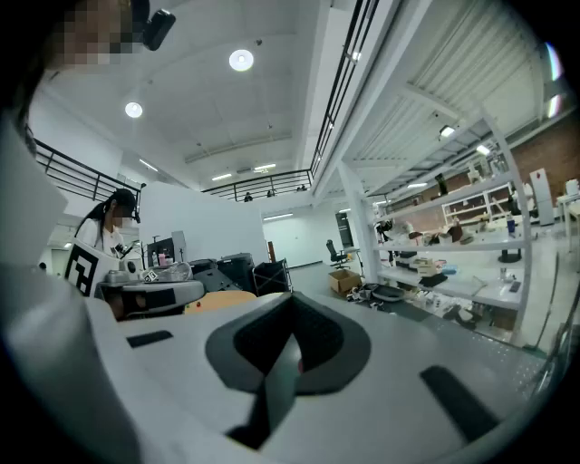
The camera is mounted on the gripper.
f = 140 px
Q1. Can you see whether pixel (x=245, y=193) or pixel (x=278, y=245) is farther from the camera? Answer in JSON.
A1. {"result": "pixel (x=278, y=245)"}

Q2. Let me know whether pixel (x=362, y=130) is farther from the camera than 0.8 m. Answer in JSON.
A2. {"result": true}

Q3. For this image, determine the depth of pixel (x=403, y=278). Use m. Answer in JSON.
A3. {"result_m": 1.41}

Q4. How do pixel (x=214, y=281) and pixel (x=379, y=199) compare, which is closer to the camera? Answer in JSON.
A4. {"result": "pixel (x=214, y=281)"}

Q5. Give me the depth of pixel (x=215, y=272). Use m. Answer in JSON.
A5. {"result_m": 1.66}

